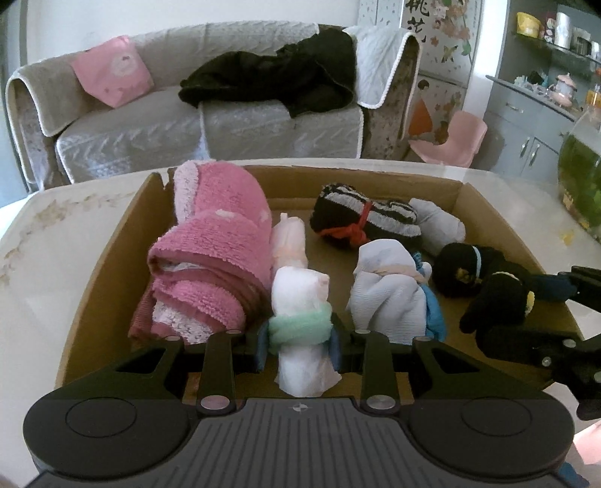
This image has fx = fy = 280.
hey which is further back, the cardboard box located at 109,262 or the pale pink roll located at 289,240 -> The pale pink roll.
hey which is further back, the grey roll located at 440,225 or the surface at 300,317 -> The grey roll located at 440,225.
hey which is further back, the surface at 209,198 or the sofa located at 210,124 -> The sofa located at 210,124.
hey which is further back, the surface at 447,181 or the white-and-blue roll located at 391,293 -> The surface at 447,181.
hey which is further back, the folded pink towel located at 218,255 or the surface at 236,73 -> The surface at 236,73.
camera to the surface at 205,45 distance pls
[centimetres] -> 104.2 centimetres.
